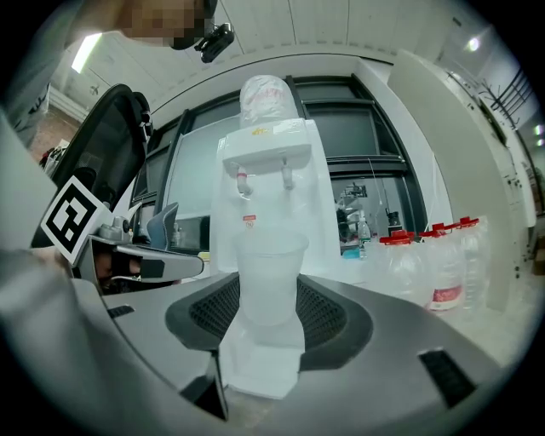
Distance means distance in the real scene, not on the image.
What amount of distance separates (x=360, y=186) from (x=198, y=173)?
1599 millimetres

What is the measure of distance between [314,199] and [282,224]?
0.093 m

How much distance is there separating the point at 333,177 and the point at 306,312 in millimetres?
1076

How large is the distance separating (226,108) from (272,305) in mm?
2154

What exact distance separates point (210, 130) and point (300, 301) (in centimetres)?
185.2

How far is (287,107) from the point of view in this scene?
0.427 m

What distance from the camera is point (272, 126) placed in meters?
0.326

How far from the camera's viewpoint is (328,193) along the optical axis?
0.853 ft

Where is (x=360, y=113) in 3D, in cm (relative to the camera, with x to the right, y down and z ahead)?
(99.3, -111.0, 103.4)

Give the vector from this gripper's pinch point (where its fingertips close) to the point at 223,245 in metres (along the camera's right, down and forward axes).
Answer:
(-0.109, 0.025, 0.195)

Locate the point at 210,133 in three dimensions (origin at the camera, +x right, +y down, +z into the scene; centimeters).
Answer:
(-73.6, -99.3, 134.8)

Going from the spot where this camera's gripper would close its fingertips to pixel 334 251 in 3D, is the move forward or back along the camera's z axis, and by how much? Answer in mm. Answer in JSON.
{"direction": "forward", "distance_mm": 128}

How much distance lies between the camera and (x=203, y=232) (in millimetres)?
1195

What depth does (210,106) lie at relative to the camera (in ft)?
5.022

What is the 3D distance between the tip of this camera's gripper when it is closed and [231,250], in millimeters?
226

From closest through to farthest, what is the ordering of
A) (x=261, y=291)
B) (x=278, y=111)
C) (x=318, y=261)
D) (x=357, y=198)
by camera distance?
1. (x=261, y=291)
2. (x=318, y=261)
3. (x=278, y=111)
4. (x=357, y=198)

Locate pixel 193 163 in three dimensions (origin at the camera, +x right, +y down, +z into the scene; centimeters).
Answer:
(-89.6, -59.4, 131.3)

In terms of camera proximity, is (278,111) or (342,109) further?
(342,109)

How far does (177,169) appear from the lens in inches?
53.65

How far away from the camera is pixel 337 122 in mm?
1080

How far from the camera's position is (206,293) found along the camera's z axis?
69 millimetres

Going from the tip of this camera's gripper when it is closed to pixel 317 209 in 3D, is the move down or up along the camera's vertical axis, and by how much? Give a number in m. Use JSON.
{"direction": "up", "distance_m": 0.064}

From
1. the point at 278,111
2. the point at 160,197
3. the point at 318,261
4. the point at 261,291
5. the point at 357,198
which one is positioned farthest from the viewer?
the point at 160,197

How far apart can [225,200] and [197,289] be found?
28.5 centimetres

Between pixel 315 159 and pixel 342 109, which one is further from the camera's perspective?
pixel 342 109

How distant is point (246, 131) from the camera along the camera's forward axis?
34.2 centimetres
